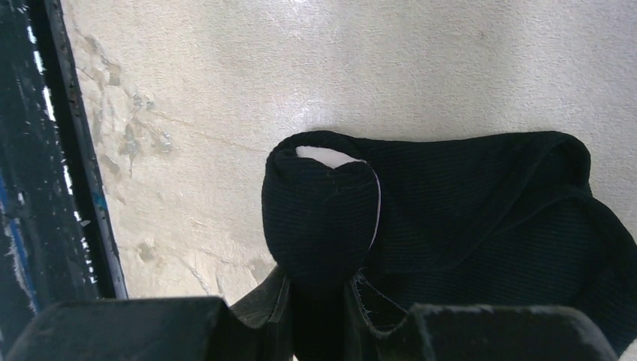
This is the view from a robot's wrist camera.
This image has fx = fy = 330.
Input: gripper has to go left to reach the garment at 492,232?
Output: No
